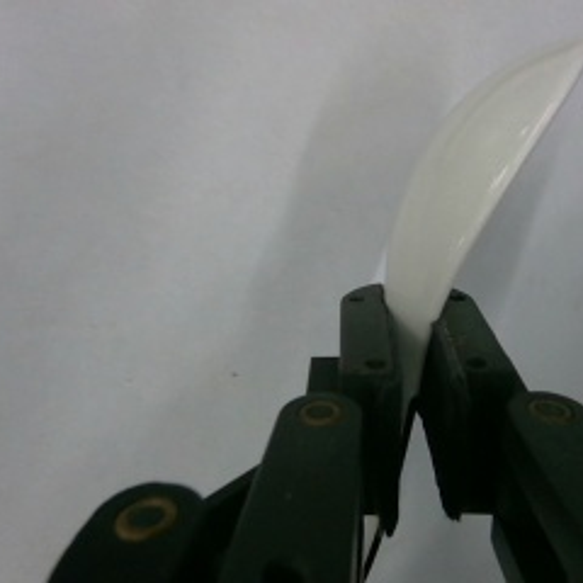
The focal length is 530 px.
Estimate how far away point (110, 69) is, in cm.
12.6
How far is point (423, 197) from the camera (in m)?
0.09
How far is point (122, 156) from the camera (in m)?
0.13
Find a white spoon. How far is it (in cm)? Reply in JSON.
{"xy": [494, 127], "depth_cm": 8.3}
